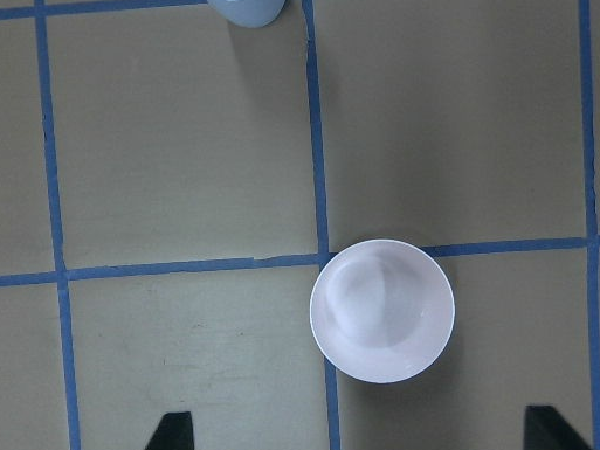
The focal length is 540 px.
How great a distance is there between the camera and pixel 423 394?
494mm

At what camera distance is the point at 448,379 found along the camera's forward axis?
0.493 metres

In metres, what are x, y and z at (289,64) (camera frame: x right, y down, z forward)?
(-0.009, -0.144, 0.487)

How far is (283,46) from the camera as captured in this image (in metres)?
0.486

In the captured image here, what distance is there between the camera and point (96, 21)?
0.493m

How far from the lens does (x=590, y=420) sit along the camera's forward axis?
0.488 meters

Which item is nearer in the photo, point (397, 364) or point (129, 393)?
point (397, 364)

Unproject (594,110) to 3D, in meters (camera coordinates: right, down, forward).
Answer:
(0.262, -0.102, 0.476)

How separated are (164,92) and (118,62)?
4.9cm

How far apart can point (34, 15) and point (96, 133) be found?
0.392 ft

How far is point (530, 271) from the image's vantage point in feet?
1.590

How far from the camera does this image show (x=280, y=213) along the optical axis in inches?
19.42

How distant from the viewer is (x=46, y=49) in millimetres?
496

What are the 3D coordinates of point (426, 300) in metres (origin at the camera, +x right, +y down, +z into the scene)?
(0.112, 0.067, 0.478)

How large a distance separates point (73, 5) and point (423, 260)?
38.5 cm

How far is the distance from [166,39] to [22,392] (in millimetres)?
352

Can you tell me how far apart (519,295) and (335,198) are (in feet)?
0.620

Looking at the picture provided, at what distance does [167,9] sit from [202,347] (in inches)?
12.12

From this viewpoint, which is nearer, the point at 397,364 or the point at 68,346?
the point at 397,364

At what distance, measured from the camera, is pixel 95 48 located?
49.4 cm
